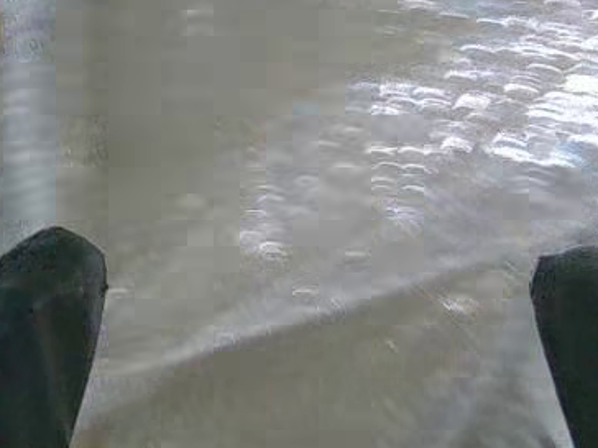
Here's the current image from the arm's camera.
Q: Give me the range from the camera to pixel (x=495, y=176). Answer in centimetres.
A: 19.5cm.
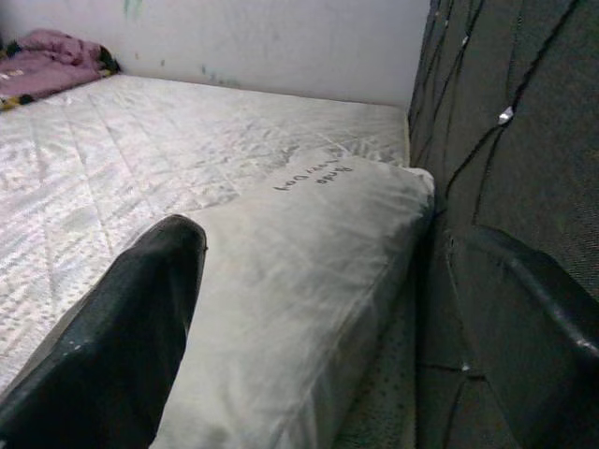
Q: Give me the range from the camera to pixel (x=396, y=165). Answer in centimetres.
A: 102.5cm.
